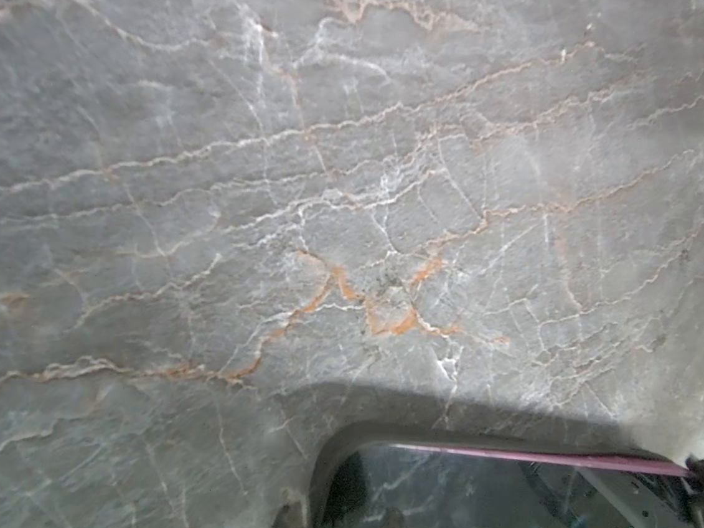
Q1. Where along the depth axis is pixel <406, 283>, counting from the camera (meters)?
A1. Pixel <406, 283> sits about 0.124 meters away.

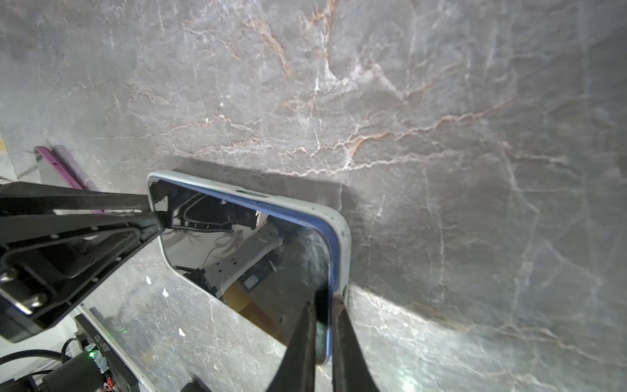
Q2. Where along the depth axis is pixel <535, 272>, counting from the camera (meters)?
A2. Pixel <535, 272> sits about 0.071 meters away.

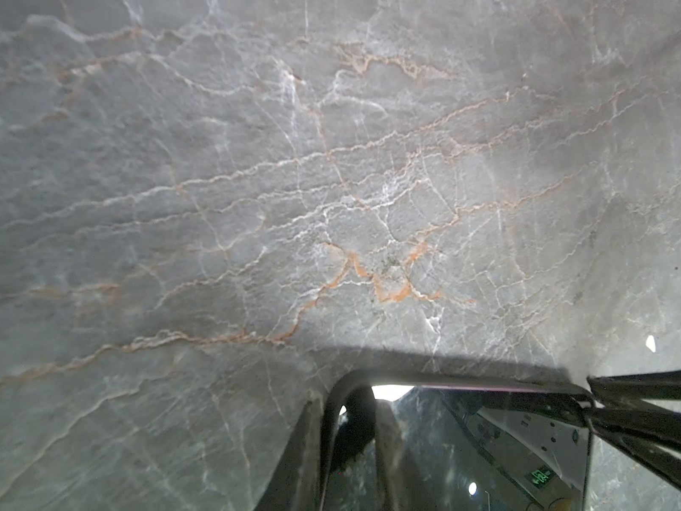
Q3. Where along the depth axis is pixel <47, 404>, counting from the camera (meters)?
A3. Pixel <47, 404> sits about 0.078 meters away.

